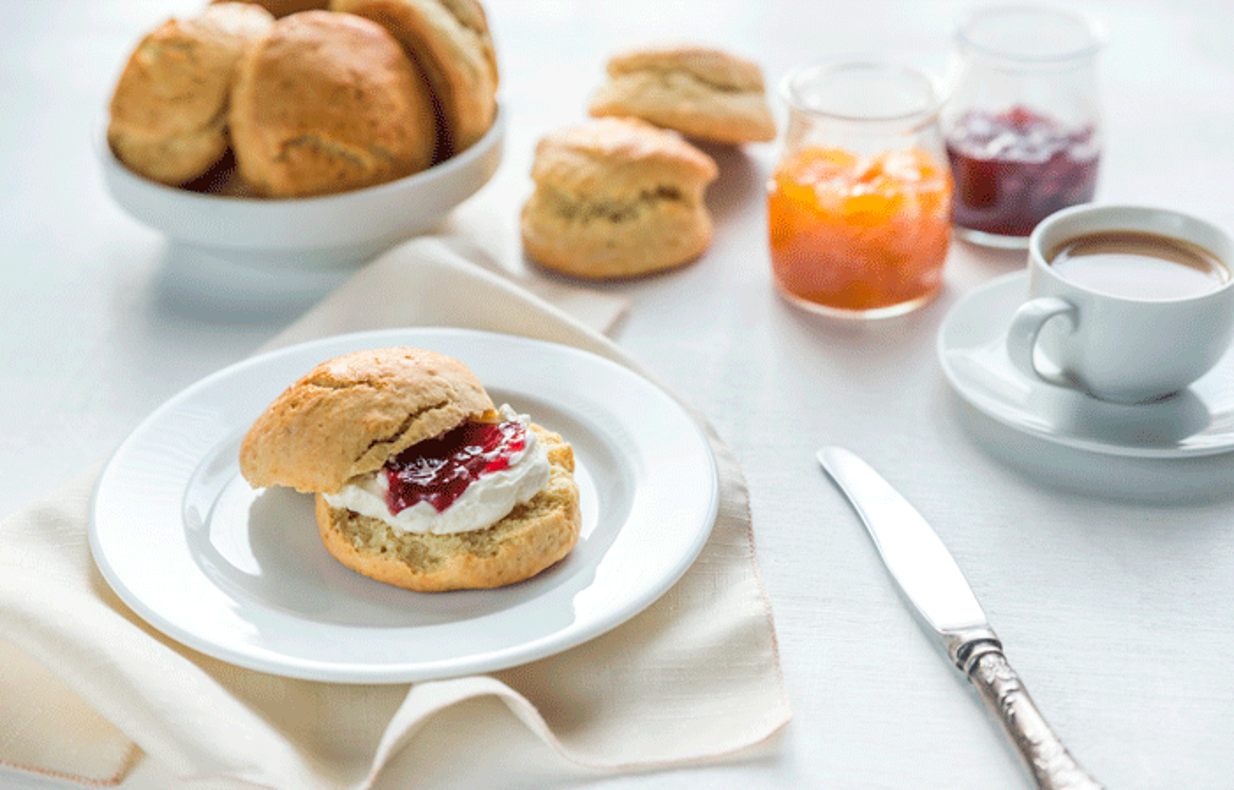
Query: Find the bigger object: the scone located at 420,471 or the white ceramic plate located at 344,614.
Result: the white ceramic plate
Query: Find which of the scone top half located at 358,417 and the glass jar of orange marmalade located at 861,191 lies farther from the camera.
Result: the glass jar of orange marmalade
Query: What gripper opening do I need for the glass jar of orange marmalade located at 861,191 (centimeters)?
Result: 7.1 cm
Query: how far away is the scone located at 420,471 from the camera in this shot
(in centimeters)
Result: 54.6 cm
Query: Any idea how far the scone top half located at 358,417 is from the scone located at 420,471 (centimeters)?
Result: 2.5 cm
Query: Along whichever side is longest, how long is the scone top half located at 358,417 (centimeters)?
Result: 7.7 cm
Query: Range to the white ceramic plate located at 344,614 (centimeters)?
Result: 53.8 cm
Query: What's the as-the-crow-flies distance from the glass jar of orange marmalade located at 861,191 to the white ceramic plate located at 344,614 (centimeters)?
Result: 26.8 cm
